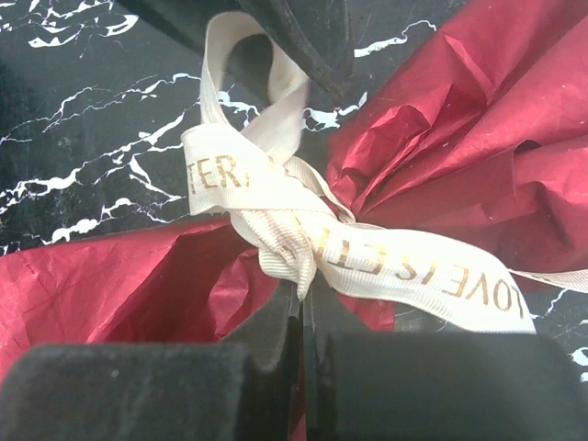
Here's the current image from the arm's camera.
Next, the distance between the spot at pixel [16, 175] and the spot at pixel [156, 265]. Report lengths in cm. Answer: 18.2 cm.
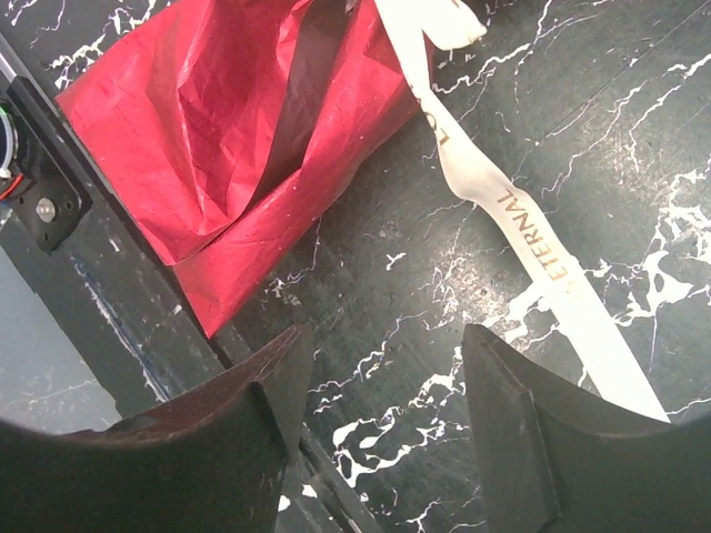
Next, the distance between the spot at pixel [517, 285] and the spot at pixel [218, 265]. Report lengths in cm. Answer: 16.2 cm.
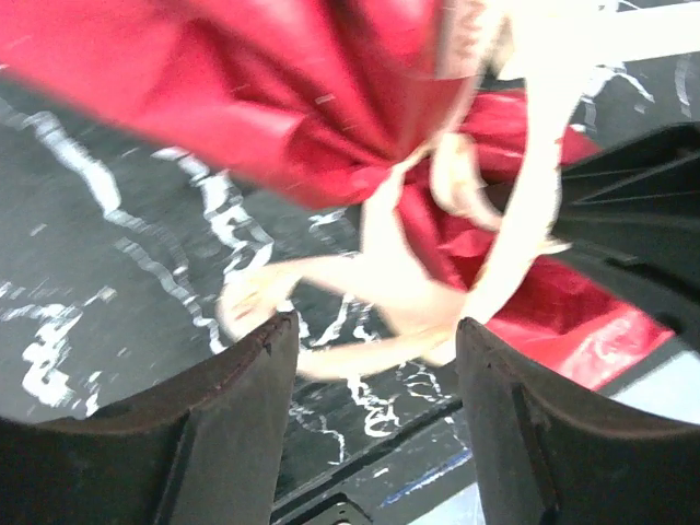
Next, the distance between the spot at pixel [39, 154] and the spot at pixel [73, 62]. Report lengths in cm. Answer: 8.0 cm.
